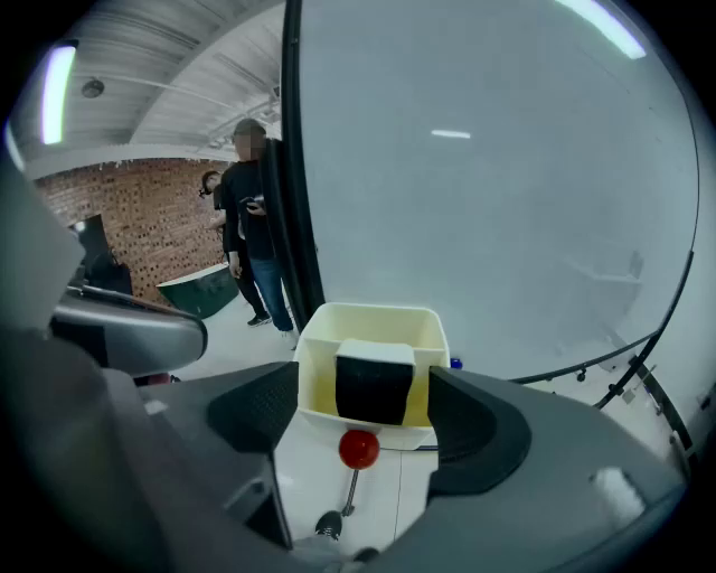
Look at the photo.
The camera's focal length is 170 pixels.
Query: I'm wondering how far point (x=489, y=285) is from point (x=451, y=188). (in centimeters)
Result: 9.6 cm.
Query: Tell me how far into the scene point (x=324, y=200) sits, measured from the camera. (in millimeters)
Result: 133 mm.
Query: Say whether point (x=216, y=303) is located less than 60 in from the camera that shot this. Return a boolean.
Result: False
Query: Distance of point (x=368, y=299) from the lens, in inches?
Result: 6.7 in.
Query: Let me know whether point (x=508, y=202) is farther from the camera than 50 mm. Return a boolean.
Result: True
